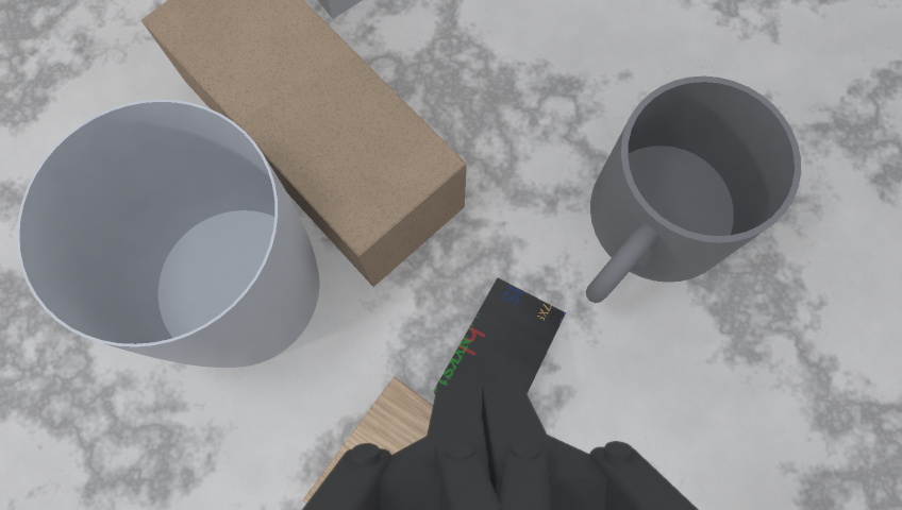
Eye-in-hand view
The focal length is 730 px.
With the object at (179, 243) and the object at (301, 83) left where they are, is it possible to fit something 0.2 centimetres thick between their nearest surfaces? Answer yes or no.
yes
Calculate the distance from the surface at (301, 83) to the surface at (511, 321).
15.9 centimetres
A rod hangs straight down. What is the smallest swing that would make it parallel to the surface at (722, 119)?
0°
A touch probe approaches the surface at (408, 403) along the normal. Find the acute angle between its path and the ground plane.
90°
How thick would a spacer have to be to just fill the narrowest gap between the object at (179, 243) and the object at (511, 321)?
7.3 centimetres
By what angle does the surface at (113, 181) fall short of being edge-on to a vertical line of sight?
1°
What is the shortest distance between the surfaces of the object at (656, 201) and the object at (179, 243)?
13.1 centimetres
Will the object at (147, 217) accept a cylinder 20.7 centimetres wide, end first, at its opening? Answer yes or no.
no
